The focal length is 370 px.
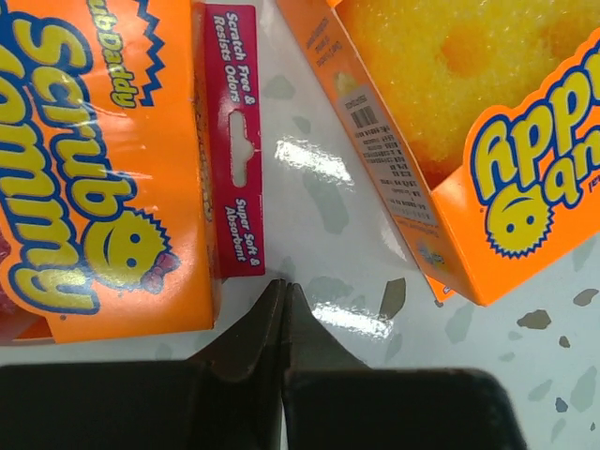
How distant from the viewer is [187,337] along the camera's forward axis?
0.493 feet

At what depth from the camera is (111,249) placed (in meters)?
0.10

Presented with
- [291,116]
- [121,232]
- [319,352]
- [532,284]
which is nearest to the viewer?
[319,352]

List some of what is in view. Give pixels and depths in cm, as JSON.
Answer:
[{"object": "magenta strip", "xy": [221, 141], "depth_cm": 13.6}, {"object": "yellow sponge", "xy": [469, 122], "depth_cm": 10.8}]

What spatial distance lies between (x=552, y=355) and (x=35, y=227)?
0.23 meters

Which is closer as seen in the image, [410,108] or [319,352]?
[319,352]

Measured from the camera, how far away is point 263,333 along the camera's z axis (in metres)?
0.09

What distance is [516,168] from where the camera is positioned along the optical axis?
11.2 cm

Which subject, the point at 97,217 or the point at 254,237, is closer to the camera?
the point at 97,217

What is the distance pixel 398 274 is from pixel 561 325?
0.314 feet

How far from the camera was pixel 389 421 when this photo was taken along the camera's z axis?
3.0 cm

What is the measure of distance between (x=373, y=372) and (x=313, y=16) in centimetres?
11.0

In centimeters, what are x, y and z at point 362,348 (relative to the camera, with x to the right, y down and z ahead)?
(2.6, 5.5, 16.6)

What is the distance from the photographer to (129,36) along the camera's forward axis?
0.09 m

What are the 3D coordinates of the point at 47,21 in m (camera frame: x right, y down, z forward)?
(-0.062, -0.050, 0.087)

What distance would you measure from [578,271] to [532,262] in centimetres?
8.2

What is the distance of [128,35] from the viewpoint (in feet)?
0.30

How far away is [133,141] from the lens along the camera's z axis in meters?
0.10
